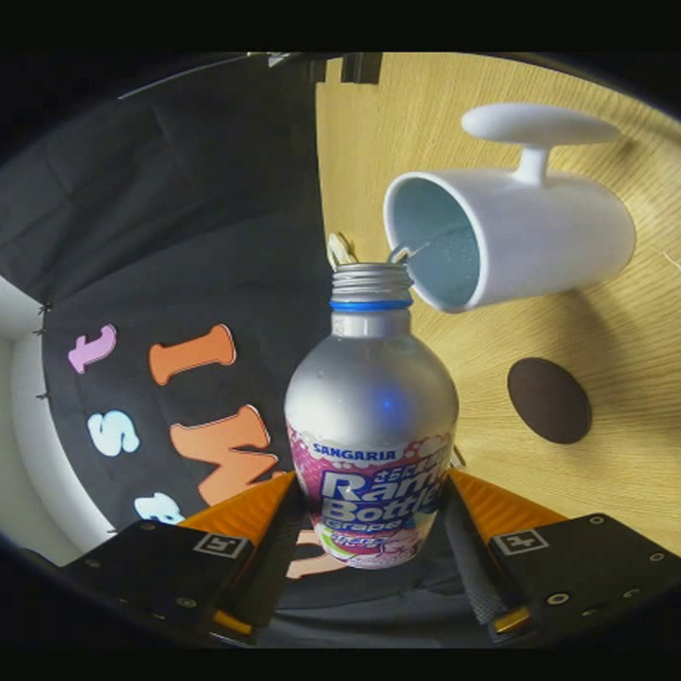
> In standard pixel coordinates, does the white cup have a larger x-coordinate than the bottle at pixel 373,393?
yes
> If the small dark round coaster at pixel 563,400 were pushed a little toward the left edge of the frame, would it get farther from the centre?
no
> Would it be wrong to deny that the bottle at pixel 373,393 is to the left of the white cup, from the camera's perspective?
yes
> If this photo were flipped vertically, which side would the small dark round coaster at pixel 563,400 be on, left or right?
right
